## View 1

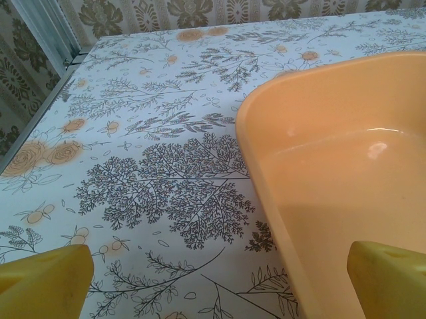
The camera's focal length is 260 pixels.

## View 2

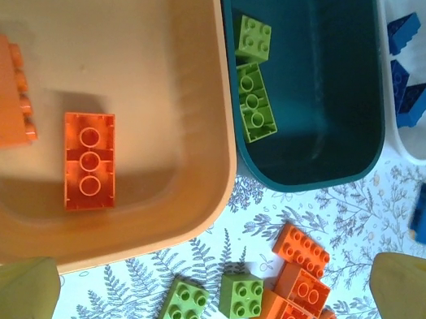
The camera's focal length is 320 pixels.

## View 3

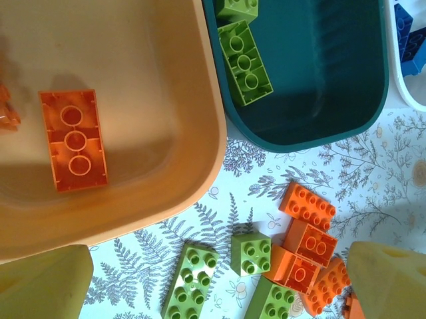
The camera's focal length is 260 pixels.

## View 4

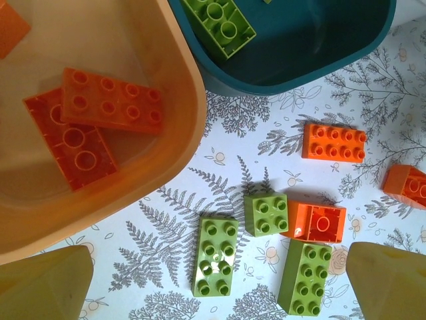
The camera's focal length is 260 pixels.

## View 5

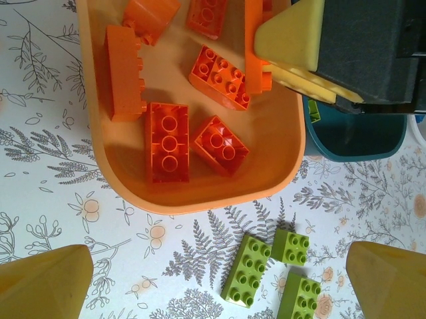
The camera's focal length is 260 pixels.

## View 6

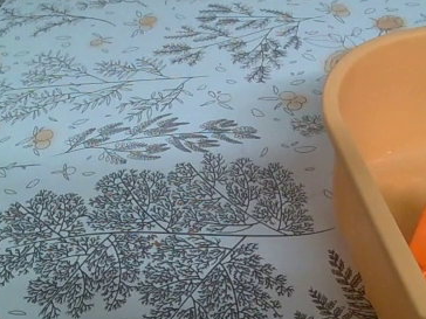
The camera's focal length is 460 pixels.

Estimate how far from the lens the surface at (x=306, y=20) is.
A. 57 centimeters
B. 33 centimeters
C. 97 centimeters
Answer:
B
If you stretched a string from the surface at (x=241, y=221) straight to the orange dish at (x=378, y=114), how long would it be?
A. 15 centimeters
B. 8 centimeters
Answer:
B
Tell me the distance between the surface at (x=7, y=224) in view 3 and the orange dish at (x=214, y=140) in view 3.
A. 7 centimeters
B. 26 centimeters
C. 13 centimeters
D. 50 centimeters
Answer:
C
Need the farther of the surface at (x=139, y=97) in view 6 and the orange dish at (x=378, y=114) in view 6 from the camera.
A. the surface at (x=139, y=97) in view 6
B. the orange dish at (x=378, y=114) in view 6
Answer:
A
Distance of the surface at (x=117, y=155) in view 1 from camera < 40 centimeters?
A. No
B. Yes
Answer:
B
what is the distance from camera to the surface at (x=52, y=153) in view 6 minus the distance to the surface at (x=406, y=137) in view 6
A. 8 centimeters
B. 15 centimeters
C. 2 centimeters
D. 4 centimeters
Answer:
D
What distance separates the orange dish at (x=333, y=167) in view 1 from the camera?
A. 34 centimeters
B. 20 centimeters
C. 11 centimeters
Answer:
B
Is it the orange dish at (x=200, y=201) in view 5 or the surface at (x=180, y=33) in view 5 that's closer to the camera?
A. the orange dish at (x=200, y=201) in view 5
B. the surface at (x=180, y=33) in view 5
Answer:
A
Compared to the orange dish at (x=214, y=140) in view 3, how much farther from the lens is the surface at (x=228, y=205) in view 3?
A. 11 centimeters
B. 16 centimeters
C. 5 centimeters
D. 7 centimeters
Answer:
D
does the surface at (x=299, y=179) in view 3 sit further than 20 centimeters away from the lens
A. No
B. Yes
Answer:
B
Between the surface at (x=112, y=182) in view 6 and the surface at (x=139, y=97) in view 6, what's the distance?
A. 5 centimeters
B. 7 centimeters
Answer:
B
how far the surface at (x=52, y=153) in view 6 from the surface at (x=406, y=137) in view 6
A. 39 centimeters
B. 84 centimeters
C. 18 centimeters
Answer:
C
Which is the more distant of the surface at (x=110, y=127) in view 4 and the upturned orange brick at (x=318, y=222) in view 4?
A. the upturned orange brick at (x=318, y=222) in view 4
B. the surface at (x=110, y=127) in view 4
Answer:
A
